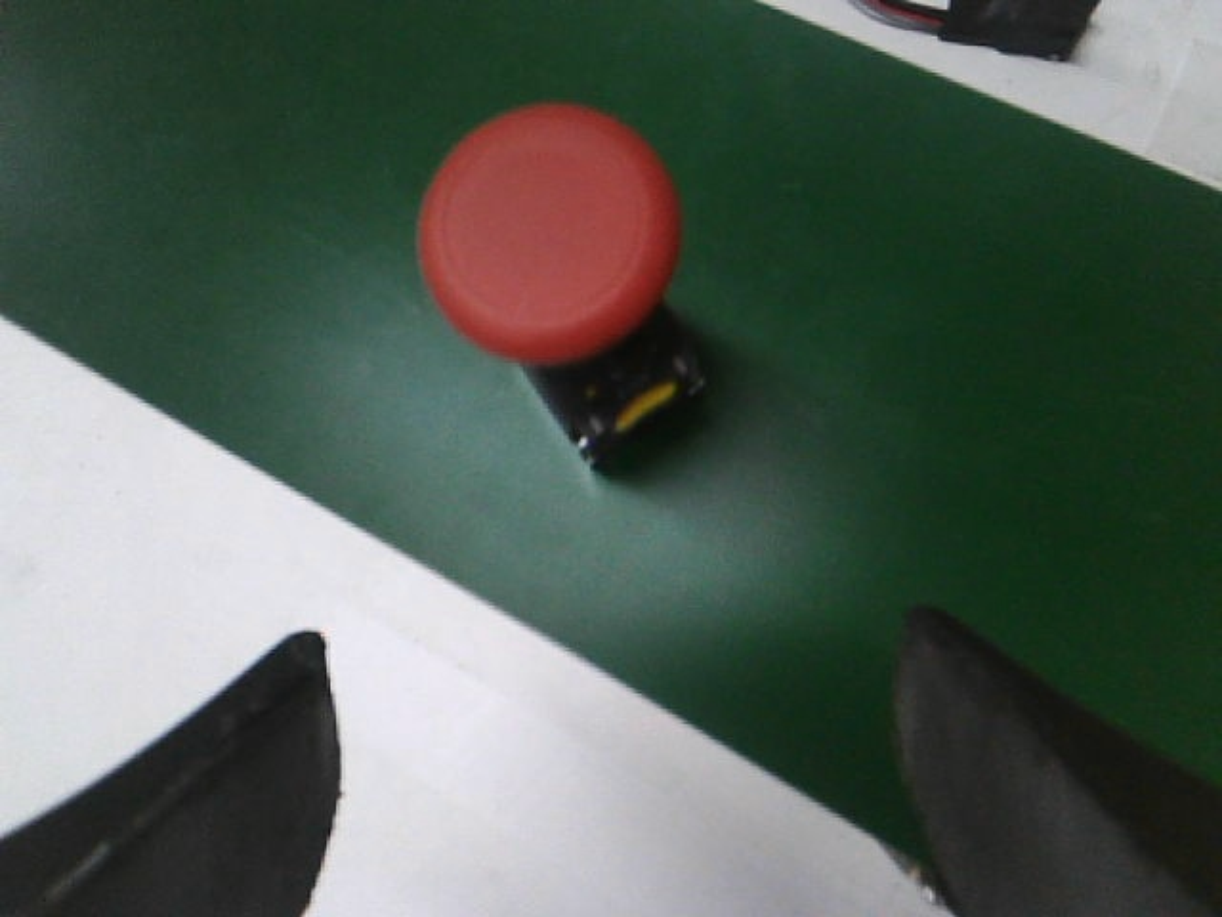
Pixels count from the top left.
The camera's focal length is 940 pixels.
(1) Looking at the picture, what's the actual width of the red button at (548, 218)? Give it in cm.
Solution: 3.7
